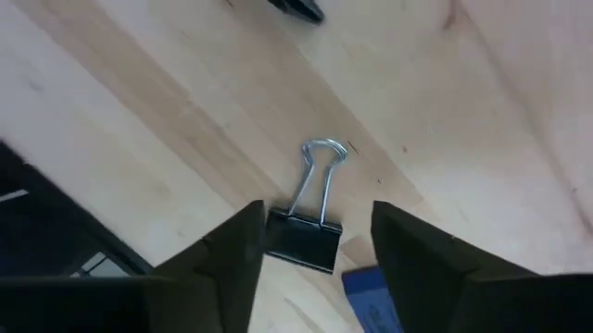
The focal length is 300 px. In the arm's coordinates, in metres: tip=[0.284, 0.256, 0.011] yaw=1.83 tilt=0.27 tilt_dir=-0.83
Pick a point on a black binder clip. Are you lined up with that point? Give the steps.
Black binder clip: pixel (303, 240)
Where the gripper would land: (330, 190)
Gap right in the image ≈ -0.010 m
Gap up in the image ≈ -0.020 m
Image right, in the arm's axes = (cos(yaw), sin(yaw)) = (cos(1.83), sin(1.83)) = (-0.256, 0.967)
Image up, in the arm's axes = (-sin(yaw), cos(yaw)) = (-0.967, -0.256)
Move = gap right × image right + gap up × image up = -0.010 × (-0.256, 0.967) + (-0.020) × (-0.967, -0.256) = (0.022, -0.005) m
New position = tip + move = (0.284, 0.256) + (0.022, -0.005) = (0.306, 0.251) m
Length of the move = √(0.022² + (-0.005)²) = 0.023 m
Lined up (within 0.02 m)? 0.023 ≥ 0.02, so no
